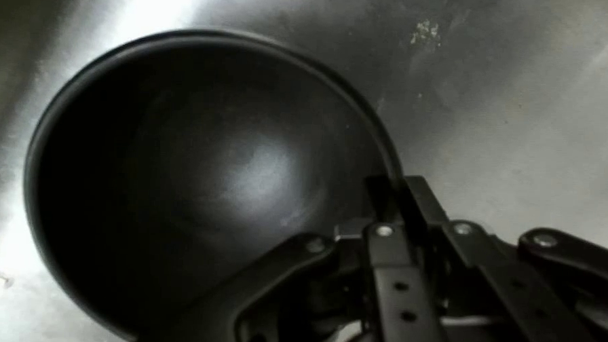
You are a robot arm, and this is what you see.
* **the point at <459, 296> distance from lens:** 11.5 centimeters.
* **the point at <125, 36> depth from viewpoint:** 19.6 centimeters.
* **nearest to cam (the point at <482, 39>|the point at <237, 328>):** The point at <237, 328>.
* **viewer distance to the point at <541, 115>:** 21.2 centimeters.
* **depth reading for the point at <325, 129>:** 19.1 centimeters.
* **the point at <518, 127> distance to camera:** 21.4 centimeters.
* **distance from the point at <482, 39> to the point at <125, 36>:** 14.3 centimeters.
